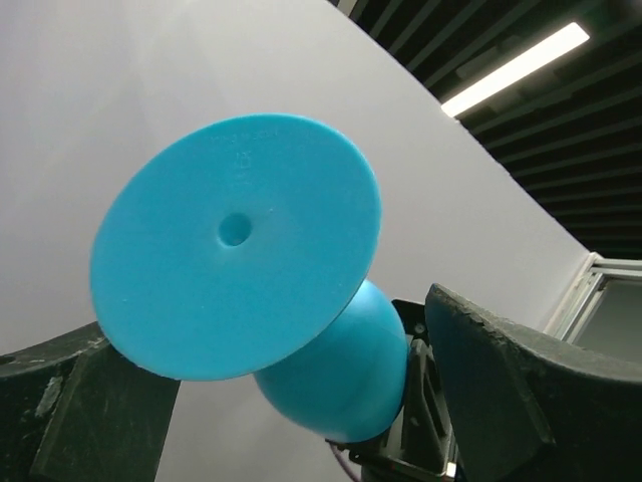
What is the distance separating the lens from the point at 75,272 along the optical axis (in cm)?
52.5

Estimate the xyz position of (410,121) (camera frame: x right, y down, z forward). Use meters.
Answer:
(0.151, -0.191, 0.610)

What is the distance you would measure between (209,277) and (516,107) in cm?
311.8

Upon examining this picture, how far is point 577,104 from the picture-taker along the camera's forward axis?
237.8 centimetres

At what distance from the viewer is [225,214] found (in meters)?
0.088

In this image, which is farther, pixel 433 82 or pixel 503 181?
pixel 433 82

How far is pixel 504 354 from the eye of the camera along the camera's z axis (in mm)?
86

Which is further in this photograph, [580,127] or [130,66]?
[580,127]

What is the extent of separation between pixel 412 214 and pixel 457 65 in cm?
251.0

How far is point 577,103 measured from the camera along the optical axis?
2.377m

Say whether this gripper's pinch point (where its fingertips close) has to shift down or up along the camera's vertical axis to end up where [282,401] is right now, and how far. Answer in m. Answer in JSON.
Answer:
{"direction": "down", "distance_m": 0.043}

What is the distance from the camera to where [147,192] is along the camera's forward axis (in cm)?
9.5

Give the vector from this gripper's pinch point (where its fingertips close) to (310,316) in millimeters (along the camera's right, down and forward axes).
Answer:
(1, -5, -75)

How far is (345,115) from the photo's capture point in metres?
0.583

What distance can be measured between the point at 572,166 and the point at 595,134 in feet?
1.698

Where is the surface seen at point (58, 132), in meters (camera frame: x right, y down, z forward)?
(-0.342, -0.150, 0.522)

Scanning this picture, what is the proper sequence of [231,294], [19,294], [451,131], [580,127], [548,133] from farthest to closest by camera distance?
[548,133], [580,127], [451,131], [19,294], [231,294]

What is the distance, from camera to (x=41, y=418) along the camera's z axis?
0.215 ft

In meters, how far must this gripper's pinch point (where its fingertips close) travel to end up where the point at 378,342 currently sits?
0.039

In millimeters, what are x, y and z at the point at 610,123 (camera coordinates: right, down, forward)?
(1788, -726, 2338)

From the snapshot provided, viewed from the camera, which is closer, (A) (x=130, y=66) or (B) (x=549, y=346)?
(B) (x=549, y=346)

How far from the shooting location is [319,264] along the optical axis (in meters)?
0.079

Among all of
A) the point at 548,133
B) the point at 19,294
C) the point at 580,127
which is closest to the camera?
the point at 19,294

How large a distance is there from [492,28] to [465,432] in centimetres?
266.6

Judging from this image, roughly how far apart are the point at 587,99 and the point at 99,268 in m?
2.921

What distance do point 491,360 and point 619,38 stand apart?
2517 mm

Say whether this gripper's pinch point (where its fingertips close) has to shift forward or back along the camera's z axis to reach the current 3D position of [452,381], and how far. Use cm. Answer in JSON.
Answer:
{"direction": "back", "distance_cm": 3.2}
